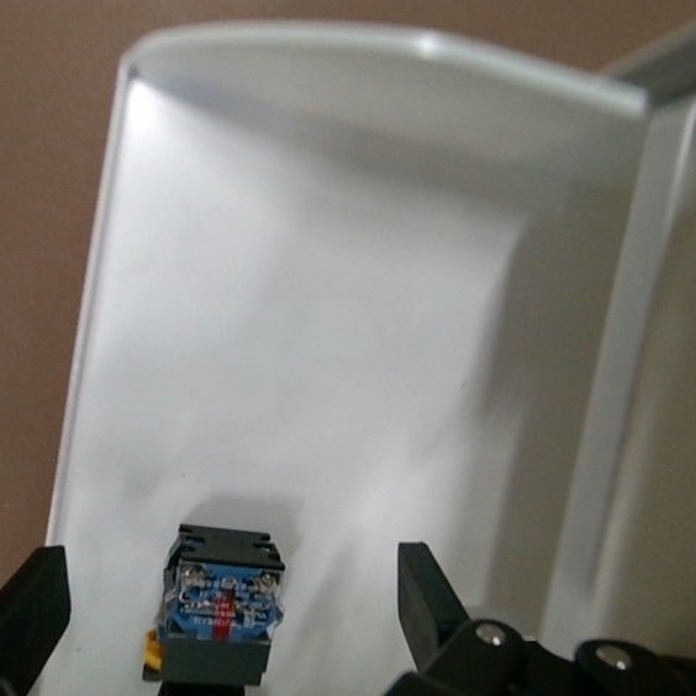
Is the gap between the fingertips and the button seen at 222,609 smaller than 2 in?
yes
